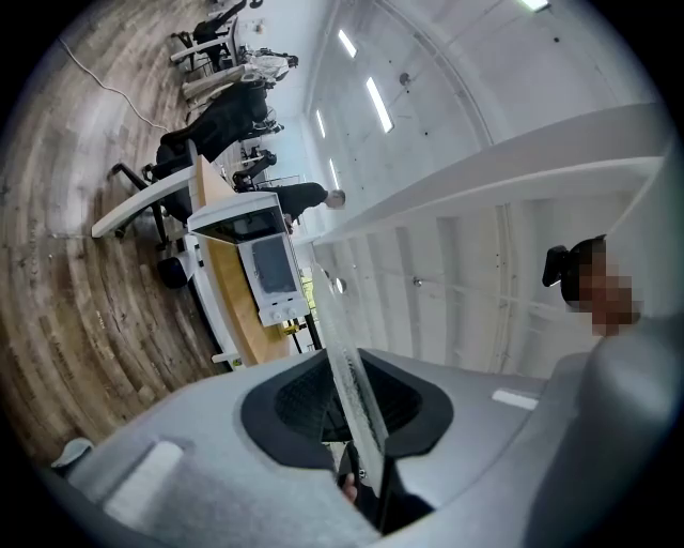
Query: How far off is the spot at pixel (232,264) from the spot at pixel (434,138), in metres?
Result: Around 3.302 metres, point to point.
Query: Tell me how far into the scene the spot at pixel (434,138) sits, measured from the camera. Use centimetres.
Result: I'd estimate 203.0 centimetres.
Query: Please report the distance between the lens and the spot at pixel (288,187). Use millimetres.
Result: About 1471 millimetres.
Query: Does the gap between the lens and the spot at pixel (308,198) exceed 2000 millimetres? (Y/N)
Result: N
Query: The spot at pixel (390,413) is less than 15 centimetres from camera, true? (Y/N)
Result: Y
